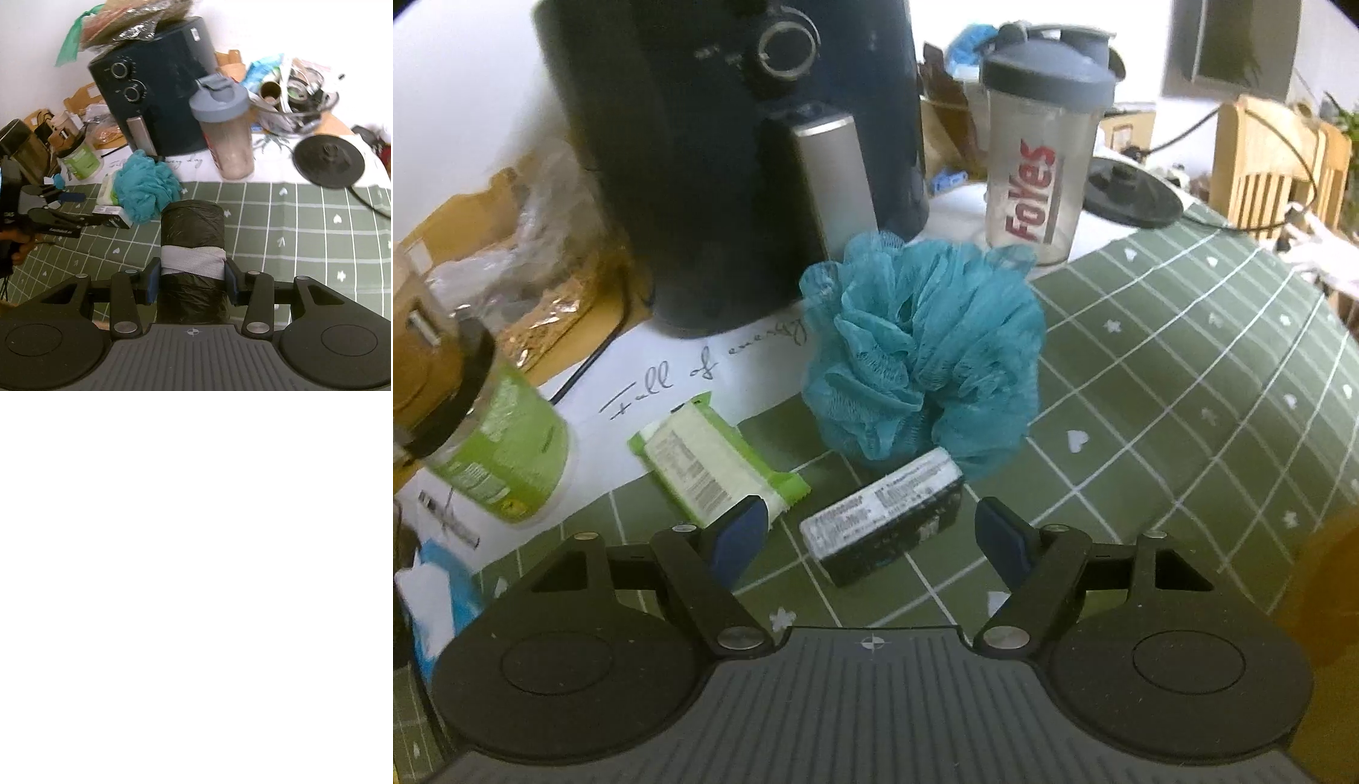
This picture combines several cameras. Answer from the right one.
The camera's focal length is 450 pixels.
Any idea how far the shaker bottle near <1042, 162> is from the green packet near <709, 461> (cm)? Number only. 27.6
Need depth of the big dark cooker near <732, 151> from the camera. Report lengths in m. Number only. 0.211
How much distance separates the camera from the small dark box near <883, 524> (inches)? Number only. 7.1
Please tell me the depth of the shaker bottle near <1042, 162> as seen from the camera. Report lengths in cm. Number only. 24.7
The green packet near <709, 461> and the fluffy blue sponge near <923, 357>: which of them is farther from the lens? green packet
